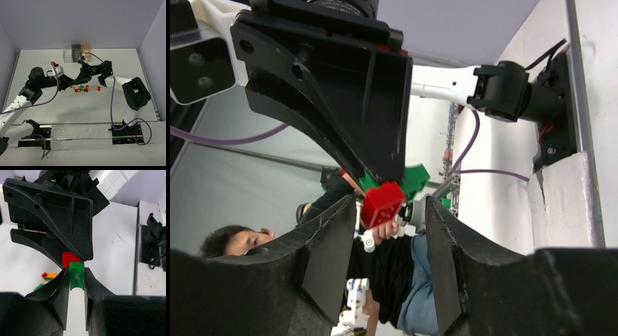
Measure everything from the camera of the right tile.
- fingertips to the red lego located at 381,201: 2.5 centimeters
